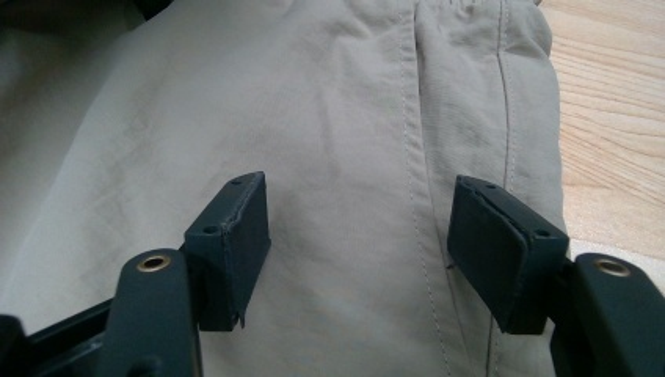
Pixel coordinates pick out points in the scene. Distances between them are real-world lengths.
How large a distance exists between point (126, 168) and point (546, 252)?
0.402 feet

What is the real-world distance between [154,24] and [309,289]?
14.5 centimetres

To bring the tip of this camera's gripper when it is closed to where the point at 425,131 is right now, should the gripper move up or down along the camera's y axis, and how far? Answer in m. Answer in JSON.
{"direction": "up", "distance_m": 0.025}

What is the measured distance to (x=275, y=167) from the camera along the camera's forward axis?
110 millimetres

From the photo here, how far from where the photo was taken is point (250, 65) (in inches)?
5.40

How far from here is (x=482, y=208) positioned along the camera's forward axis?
7.7cm

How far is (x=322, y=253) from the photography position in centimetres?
9.8

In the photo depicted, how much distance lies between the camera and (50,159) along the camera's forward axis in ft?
0.40

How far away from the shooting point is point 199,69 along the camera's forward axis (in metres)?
0.14

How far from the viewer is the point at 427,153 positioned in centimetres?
10.7

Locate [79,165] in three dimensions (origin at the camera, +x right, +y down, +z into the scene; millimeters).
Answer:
(-87, -8, 116)

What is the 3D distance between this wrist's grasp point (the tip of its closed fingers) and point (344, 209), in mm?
11

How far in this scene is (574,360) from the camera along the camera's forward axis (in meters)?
0.06

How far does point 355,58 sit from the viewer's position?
0.14m

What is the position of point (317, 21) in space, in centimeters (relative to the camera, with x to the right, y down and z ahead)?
(-0.6, -7.3, 14.9)

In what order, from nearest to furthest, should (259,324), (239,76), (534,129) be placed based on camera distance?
(259,324), (534,129), (239,76)

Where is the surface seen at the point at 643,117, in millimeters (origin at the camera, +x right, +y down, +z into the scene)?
(123, -28, 134)

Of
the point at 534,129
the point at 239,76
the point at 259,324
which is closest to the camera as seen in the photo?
the point at 259,324

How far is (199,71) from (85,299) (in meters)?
0.09

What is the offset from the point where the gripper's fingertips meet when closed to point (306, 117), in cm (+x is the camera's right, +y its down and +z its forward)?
(-1.8, -3.2, 0.8)

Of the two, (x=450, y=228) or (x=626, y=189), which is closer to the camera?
(x=450, y=228)

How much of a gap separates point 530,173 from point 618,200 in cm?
4.1

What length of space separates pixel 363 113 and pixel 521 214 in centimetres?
6.5

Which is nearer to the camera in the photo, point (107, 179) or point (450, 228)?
point (450, 228)

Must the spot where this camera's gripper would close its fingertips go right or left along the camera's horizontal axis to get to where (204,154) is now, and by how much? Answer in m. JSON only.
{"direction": "left", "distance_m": 0.052}

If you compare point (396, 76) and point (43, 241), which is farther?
point (396, 76)

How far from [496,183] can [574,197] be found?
0.04 m
